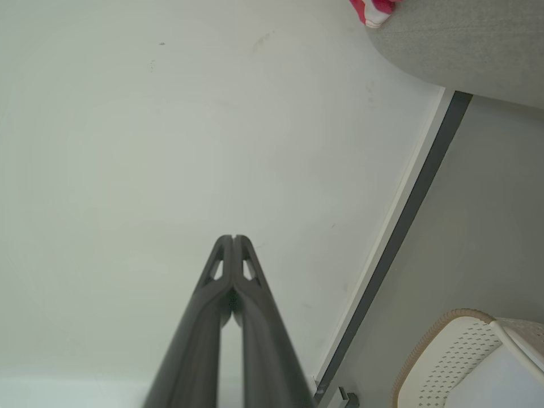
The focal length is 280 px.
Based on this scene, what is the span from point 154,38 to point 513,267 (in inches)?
27.76

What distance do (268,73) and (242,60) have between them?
5.1 cm

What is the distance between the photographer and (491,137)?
552 mm

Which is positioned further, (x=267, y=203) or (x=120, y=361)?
(x=120, y=361)

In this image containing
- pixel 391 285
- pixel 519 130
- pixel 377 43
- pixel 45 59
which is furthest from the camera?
pixel 391 285

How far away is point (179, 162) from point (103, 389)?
0.897m

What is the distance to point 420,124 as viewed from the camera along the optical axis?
61.2 centimetres

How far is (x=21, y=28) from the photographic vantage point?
40.2 cm

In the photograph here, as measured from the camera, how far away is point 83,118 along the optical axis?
18.98 inches

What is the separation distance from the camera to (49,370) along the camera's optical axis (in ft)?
2.521

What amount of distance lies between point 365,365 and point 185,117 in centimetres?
85.0

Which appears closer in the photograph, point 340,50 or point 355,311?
point 340,50

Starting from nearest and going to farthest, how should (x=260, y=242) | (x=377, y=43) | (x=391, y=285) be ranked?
(x=377, y=43) < (x=260, y=242) < (x=391, y=285)

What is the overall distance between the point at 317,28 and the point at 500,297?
0.557 metres

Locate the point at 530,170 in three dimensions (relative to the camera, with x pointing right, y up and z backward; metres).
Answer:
(0.413, 0.053, -0.483)

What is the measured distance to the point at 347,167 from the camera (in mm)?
628

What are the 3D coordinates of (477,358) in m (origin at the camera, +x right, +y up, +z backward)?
(0.350, -0.263, -0.481)

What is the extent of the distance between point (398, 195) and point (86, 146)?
0.676m

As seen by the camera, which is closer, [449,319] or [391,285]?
[449,319]

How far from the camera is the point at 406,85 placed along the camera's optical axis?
56.9 centimetres

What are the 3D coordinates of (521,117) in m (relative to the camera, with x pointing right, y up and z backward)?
(0.413, 0.144, -0.503)

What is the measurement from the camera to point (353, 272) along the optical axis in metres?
0.779

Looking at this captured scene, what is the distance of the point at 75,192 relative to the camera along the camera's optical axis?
0.539 metres
